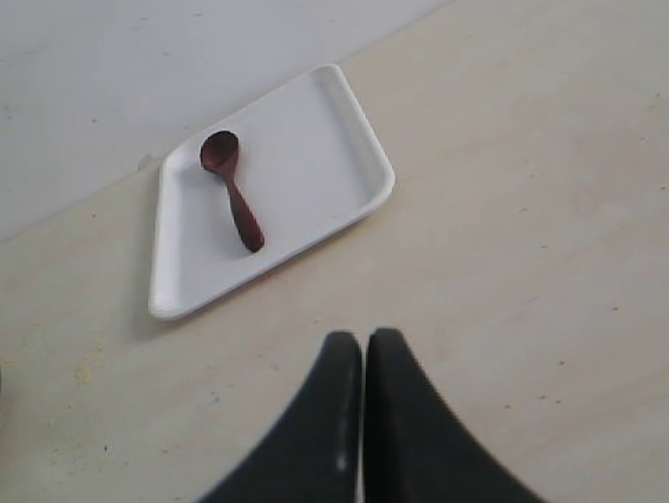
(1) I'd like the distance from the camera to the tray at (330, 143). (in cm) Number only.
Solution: 55.6
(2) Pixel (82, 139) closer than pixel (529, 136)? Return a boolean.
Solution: False
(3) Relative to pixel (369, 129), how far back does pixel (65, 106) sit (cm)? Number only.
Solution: 13.3
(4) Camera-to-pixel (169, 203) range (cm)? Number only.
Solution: 60.5
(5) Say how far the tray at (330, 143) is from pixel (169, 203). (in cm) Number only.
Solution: 15.6
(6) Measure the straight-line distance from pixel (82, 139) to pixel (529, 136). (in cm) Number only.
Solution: 44.7
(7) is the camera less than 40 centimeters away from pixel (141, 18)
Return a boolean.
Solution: False
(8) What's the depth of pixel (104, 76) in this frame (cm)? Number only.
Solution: 64.3
